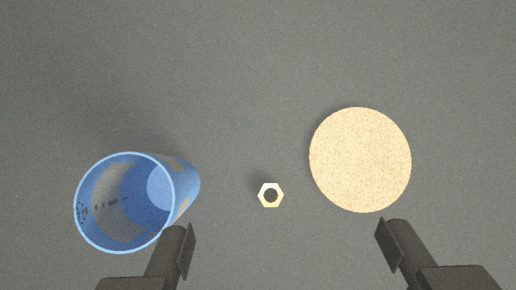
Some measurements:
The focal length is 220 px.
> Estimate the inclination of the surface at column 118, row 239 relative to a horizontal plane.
89°
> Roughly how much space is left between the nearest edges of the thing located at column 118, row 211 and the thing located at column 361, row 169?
0.098 m
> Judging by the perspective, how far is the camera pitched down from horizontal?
87°
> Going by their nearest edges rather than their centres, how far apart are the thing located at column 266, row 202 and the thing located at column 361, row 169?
0.031 m
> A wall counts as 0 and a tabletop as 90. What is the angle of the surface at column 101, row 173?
1°
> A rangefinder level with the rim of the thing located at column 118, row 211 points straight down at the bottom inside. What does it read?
0.070 m
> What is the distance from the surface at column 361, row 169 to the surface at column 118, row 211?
0.193 m
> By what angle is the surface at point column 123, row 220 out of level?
87°
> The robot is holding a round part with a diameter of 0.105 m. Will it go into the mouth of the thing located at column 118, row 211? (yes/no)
no
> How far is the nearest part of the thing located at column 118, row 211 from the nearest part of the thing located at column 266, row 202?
0.050 m
